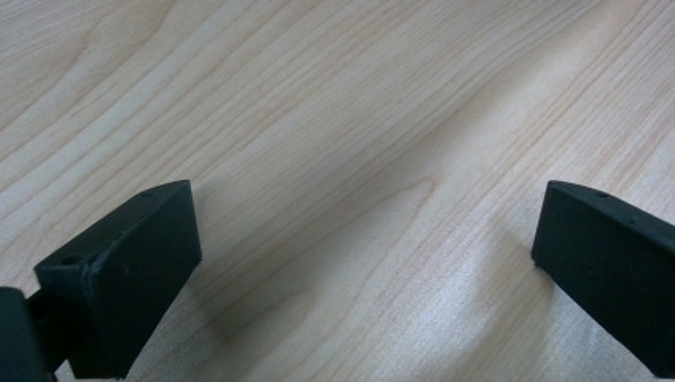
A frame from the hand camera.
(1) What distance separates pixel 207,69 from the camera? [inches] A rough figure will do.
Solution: 6 in
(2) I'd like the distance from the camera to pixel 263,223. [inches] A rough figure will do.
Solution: 5 in
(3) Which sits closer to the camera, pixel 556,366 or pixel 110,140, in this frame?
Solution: Pixel 556,366
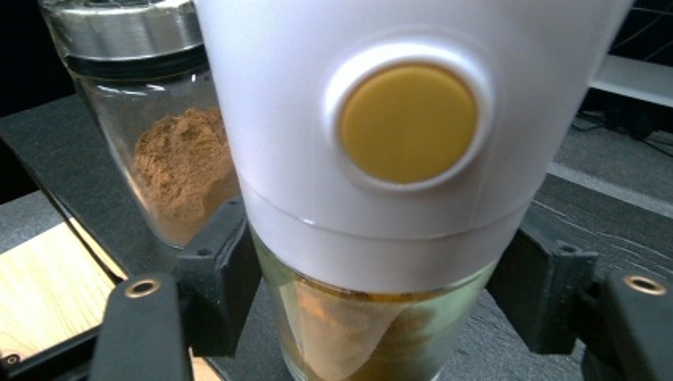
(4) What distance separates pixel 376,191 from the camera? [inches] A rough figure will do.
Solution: 2 in
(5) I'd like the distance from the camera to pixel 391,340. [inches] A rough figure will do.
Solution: 3 in
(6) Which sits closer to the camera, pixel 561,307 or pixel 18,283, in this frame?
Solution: Pixel 561,307
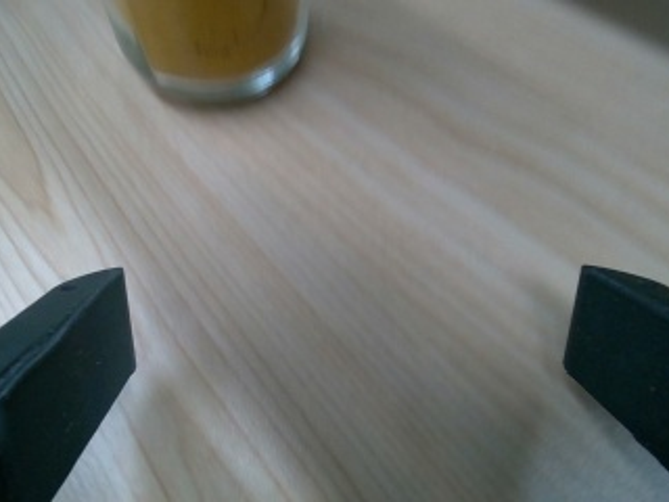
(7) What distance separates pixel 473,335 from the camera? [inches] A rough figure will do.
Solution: 5 in
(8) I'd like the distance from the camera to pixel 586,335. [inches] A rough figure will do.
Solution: 3 in
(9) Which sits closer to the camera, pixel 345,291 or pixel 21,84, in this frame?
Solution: Pixel 345,291
